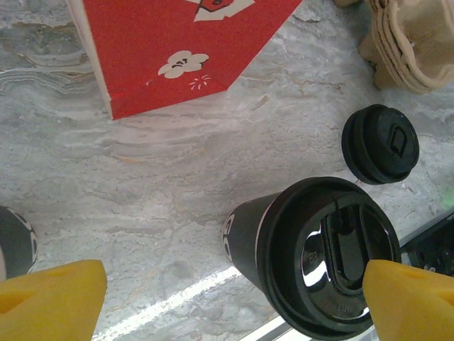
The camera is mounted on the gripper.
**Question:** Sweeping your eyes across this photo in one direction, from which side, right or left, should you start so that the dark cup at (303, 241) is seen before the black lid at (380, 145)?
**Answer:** Left.

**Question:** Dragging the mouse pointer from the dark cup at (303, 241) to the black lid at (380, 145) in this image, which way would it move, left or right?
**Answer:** Right.

